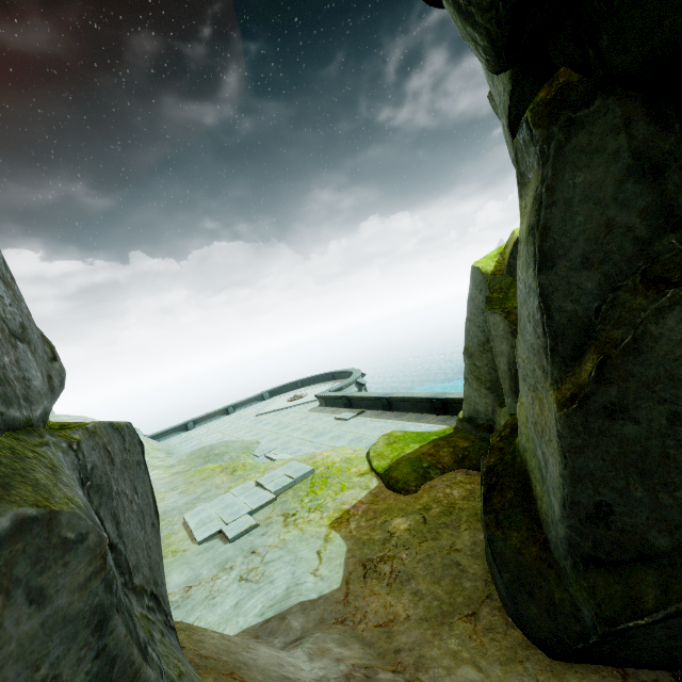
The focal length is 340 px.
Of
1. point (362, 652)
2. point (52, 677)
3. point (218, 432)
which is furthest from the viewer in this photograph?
point (218, 432)

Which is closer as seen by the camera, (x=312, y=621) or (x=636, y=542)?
(x=636, y=542)

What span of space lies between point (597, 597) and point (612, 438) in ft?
5.76

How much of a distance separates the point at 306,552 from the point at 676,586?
6.42m

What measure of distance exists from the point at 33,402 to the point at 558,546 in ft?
17.4

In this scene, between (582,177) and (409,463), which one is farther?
(409,463)

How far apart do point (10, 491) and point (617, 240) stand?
15.6ft

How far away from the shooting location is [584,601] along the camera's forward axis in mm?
3754

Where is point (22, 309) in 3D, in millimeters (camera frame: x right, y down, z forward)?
(-1582, -156, 1696)

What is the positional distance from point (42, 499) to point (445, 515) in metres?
8.09

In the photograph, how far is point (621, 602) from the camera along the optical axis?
3.48 metres

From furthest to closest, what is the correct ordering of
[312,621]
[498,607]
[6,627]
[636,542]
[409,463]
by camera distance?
[409,463]
[312,621]
[498,607]
[636,542]
[6,627]

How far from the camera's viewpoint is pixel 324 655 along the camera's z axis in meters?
4.39

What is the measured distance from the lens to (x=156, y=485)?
1511cm

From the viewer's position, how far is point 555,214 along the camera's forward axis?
3.90 m

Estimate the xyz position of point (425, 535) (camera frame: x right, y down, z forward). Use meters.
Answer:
(1.75, 4.02, 7.04)

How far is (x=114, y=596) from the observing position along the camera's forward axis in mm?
1031

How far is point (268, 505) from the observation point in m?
10.5

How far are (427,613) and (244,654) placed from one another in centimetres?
305

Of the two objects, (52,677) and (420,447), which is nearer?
(52,677)

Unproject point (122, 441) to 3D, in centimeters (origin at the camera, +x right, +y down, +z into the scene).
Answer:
(-155, 71, 241)

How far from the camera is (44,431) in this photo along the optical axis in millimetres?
1423

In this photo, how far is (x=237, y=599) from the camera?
6863mm
